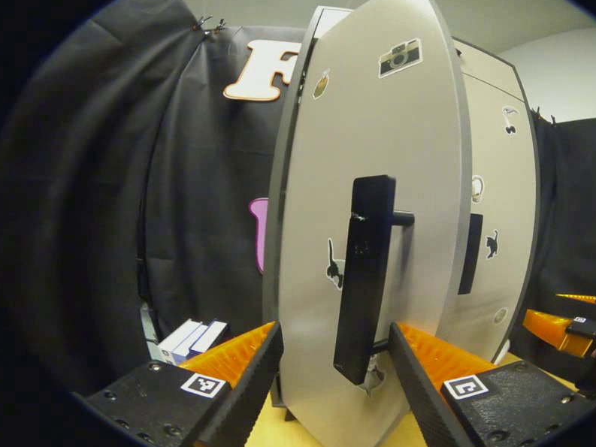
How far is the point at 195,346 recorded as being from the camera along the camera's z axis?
38.8 cm

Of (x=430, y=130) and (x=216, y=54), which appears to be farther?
(x=216, y=54)

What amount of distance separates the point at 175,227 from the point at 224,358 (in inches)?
23.65

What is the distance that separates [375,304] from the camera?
0.116 meters

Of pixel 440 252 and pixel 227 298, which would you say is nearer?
pixel 440 252

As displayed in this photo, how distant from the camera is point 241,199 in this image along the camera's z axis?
632mm

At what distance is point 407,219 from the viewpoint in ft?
0.416

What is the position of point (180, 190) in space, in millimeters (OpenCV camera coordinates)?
(-330, -101, 608)

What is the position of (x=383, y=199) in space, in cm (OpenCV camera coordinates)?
(4.3, -1.4, 11.4)

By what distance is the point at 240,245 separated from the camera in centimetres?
64.5

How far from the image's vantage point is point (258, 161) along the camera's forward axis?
2.044ft

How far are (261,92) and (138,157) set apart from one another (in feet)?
1.308

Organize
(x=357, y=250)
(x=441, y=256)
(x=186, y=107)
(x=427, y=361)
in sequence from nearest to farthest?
(x=427, y=361)
(x=441, y=256)
(x=357, y=250)
(x=186, y=107)

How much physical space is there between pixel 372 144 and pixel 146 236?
0.650m

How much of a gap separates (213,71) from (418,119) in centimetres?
75.5

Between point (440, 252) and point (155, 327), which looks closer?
point (440, 252)

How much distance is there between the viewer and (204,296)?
0.651 meters

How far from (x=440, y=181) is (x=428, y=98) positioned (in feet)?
0.212

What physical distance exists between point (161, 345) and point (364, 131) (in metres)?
0.527

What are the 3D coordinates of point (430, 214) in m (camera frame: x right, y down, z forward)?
(0.072, -0.006, 0.117)

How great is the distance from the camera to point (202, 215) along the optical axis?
0.630 metres

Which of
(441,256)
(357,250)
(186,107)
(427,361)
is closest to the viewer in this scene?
(427,361)

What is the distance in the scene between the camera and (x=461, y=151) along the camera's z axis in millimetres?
100
